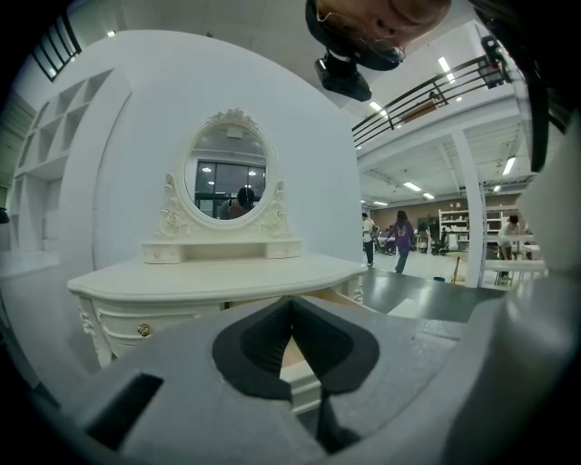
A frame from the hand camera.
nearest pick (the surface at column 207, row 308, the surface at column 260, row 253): surface at column 207, row 308
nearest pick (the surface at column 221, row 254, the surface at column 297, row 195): surface at column 221, row 254
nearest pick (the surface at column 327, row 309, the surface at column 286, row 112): surface at column 327, row 309
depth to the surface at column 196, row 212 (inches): 23
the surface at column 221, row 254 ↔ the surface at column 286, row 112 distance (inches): 40
